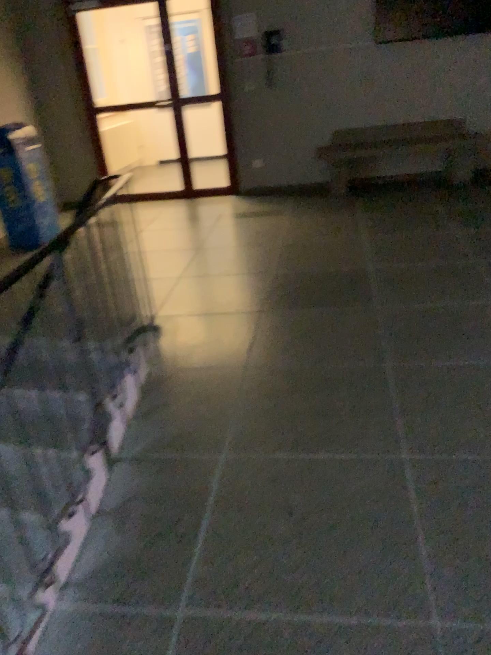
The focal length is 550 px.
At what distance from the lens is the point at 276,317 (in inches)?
128

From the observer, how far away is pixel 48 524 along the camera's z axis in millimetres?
2805

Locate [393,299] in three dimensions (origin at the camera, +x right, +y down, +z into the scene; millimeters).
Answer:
(900, -126, 3305)

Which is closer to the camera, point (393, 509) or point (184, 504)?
point (393, 509)

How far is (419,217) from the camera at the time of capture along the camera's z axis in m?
4.81

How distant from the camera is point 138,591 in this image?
5.31 feet

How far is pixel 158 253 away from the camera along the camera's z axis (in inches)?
184

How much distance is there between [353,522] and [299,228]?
11.5 ft

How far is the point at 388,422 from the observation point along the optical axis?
2.23 meters

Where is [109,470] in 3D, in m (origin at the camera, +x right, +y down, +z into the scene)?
(-0.53, 0.59, 2.15)

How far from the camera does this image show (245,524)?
1.81m

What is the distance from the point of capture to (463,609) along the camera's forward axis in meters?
1.46

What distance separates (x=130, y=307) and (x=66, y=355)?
53cm

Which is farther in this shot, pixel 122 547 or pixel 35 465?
pixel 35 465

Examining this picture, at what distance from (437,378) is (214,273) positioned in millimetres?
2010

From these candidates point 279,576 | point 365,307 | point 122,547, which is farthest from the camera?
point 365,307

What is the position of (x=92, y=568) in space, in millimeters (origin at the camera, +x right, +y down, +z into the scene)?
(-479, 778, 1725)

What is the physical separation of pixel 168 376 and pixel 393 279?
5.51ft

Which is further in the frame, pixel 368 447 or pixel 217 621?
pixel 368 447

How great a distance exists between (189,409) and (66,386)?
3.35 feet

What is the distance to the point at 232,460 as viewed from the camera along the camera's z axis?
2111 mm

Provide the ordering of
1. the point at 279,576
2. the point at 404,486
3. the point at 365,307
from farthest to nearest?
the point at 365,307
the point at 404,486
the point at 279,576

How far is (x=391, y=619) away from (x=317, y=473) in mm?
604
